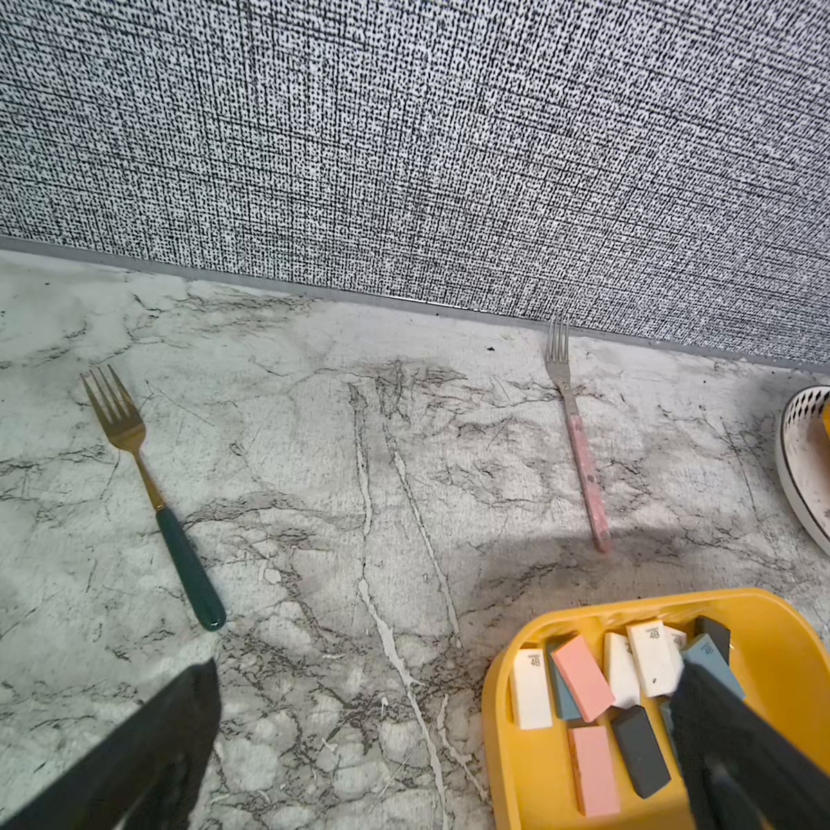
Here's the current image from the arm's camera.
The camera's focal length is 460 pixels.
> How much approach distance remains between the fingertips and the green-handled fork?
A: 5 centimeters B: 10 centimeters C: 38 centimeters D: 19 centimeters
D
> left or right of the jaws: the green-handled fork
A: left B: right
A
